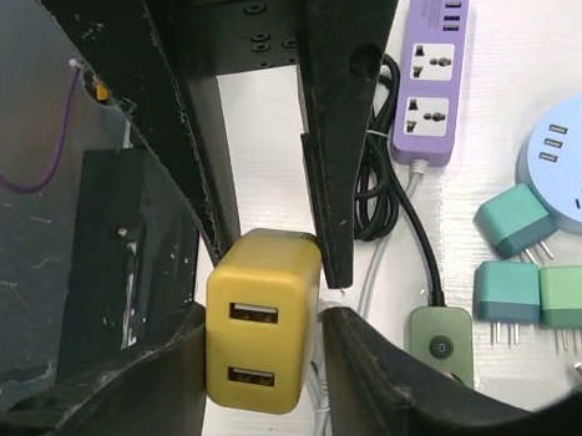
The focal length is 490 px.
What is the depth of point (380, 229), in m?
0.40
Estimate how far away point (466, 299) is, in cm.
39.2
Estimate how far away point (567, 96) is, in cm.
40.4
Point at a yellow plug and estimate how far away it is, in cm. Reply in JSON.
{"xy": [262, 290], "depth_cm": 12.1}
